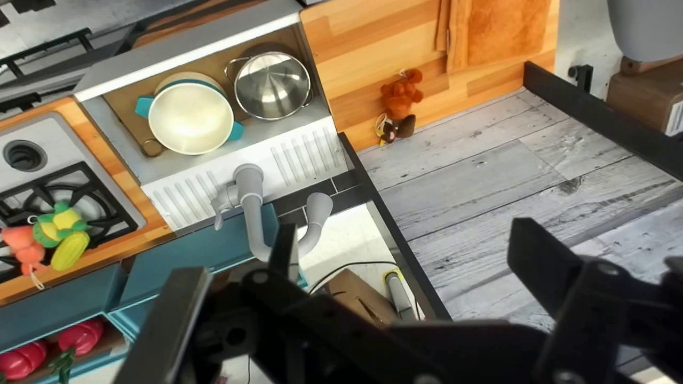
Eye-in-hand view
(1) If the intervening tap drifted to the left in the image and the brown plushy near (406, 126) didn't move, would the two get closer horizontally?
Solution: No.
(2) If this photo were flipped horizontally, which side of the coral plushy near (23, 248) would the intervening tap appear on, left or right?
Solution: Left.
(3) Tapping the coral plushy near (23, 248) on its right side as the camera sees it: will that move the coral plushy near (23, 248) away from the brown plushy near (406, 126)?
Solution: Yes.
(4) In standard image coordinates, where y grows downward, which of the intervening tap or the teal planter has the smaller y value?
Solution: The intervening tap.
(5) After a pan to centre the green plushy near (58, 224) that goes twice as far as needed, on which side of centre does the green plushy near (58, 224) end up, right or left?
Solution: Right.
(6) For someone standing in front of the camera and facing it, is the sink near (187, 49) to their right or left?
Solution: Right.
